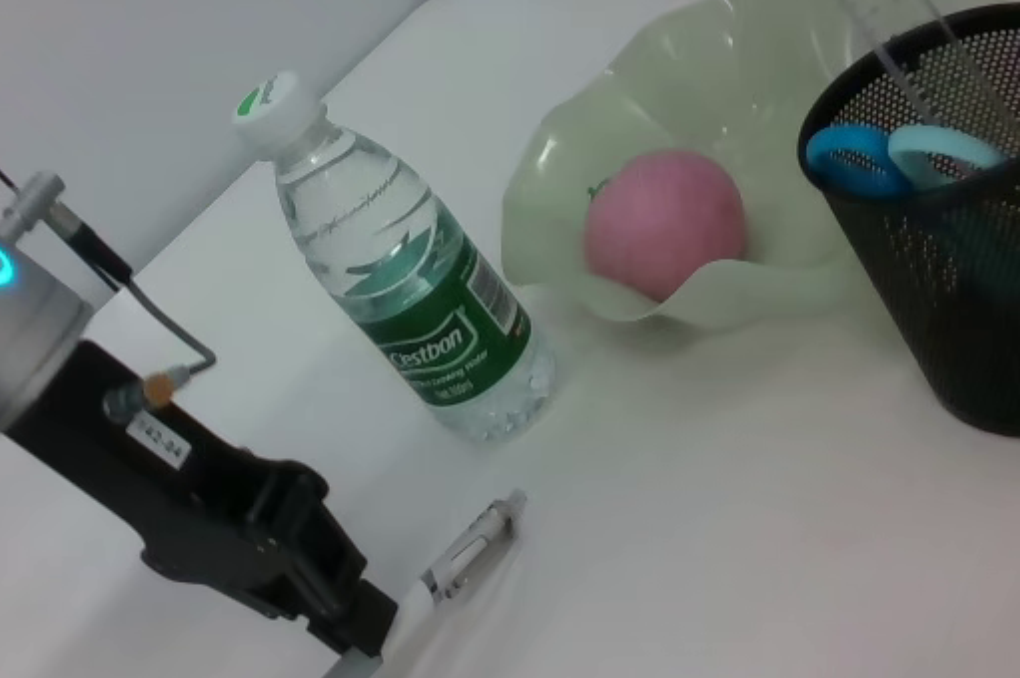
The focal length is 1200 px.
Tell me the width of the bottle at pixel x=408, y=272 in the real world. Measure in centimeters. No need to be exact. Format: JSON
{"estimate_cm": 6}
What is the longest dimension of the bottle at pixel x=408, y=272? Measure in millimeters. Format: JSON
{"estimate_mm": 181}
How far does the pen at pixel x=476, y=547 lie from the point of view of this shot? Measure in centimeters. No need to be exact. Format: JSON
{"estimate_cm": 46}
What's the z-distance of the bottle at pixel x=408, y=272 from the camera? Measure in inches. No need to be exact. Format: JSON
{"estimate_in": 19}
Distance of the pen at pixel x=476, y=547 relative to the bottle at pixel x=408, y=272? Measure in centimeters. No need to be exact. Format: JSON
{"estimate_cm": 11}
